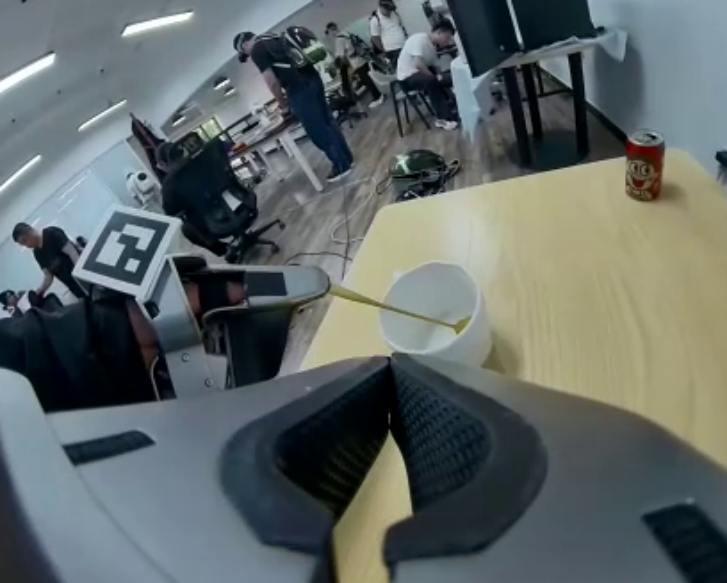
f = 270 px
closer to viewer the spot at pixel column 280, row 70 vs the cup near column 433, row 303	The cup near column 433, row 303
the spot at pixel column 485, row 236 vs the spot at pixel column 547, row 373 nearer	The spot at pixel column 547, row 373
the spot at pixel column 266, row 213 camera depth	297.6 centimetres
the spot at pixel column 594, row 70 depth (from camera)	100.8 centimetres
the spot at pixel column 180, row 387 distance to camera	16.9 centimetres
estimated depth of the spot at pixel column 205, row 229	204.5 centimetres
